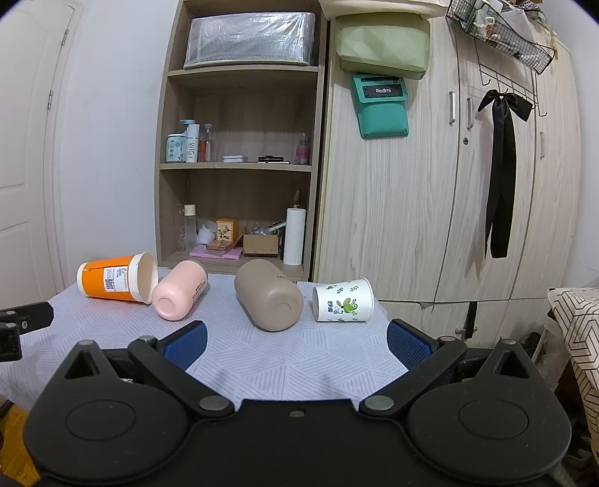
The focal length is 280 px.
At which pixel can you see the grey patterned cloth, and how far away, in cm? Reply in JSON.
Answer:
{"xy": [284, 359], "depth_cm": 32.0}

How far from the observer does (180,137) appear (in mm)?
742

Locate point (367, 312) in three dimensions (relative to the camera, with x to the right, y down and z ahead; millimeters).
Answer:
(102, 79, 396)

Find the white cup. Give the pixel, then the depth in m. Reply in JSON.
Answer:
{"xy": [344, 305], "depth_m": 0.395}

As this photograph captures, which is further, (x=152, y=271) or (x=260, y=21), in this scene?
(x=260, y=21)

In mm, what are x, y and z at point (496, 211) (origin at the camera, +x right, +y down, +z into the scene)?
(547, -131, 619)

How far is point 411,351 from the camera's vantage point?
10.5 centimetres

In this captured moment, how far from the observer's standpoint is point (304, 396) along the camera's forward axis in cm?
26.3

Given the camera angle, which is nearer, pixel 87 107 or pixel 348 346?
pixel 348 346

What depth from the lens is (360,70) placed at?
0.58m

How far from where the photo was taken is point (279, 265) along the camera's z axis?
896 millimetres

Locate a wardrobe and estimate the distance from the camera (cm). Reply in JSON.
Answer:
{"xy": [430, 187], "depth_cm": 70.4}

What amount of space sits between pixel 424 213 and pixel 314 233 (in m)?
0.33

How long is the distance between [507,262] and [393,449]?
1.03 metres

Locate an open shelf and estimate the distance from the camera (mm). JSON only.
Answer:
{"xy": [239, 166], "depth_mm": 759}

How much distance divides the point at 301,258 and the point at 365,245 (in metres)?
0.23

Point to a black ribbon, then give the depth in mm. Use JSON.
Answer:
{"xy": [499, 180], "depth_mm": 590}

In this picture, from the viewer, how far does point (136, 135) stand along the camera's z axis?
40.61 inches

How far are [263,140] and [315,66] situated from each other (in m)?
0.37

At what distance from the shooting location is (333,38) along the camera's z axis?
550 mm

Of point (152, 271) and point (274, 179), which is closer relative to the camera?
point (152, 271)

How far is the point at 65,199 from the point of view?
1.09 m
